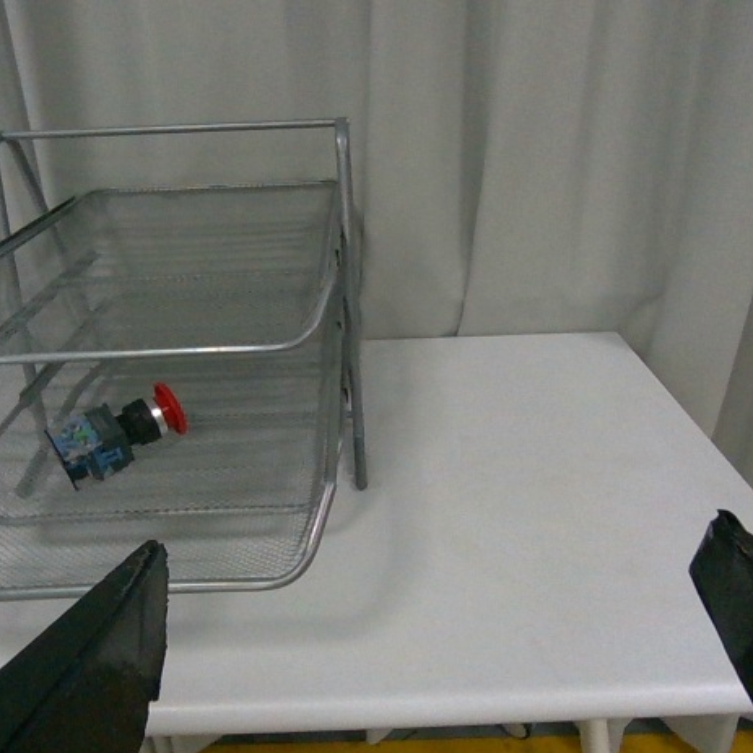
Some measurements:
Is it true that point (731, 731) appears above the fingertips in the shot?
no
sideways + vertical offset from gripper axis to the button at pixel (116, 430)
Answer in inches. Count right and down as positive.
-6.1, 5.7
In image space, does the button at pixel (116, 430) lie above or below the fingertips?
above
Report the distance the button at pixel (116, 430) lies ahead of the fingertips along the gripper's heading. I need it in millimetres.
257
